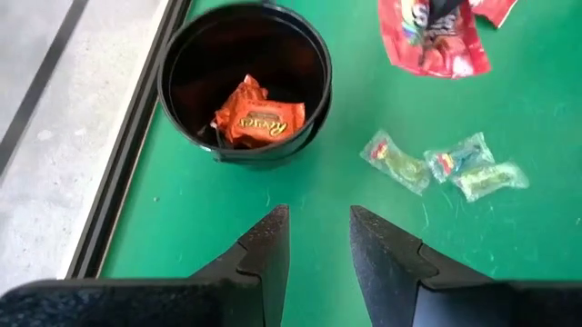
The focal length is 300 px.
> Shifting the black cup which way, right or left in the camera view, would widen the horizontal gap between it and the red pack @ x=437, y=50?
left
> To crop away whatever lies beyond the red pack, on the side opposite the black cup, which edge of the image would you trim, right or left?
right
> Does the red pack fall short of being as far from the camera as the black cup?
yes
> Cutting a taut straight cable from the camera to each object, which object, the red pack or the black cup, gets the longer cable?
the black cup
